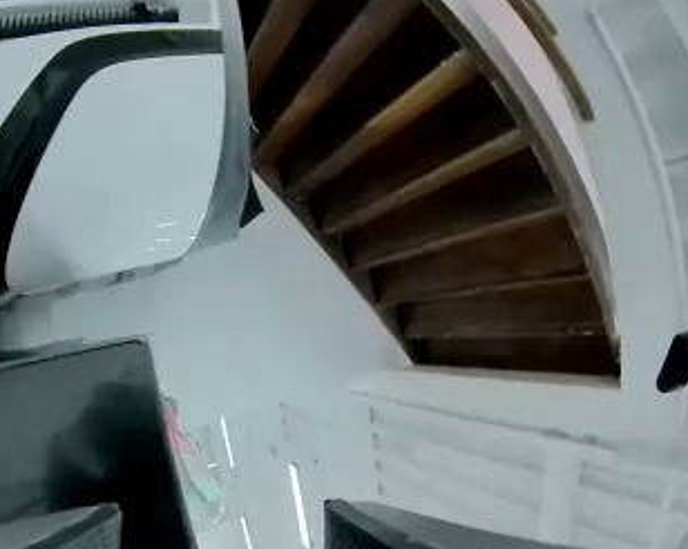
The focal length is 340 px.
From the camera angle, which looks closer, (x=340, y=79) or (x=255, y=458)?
(x=340, y=79)

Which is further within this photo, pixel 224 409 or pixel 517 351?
pixel 517 351

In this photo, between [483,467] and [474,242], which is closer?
[474,242]

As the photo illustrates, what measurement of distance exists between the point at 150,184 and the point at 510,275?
4.571 feet

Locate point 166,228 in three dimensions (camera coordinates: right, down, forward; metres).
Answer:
(-0.244, -0.073, 0.436)

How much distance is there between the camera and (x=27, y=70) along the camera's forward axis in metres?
0.254

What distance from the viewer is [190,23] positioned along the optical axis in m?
0.381

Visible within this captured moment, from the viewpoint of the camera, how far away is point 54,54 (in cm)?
27.3

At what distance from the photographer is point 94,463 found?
16.6 centimetres

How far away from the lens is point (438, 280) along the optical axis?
67.55 inches

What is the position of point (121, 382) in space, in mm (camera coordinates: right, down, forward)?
(-155, 75, 195)

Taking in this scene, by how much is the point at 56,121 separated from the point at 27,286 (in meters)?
0.237

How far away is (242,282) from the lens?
5.332 feet

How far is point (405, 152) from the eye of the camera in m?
1.390

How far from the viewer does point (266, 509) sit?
3551 mm

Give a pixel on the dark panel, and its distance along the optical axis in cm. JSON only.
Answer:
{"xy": [146, 545], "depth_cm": 17.1}

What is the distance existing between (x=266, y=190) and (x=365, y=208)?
0.543 meters

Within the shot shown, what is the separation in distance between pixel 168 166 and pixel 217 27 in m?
0.213
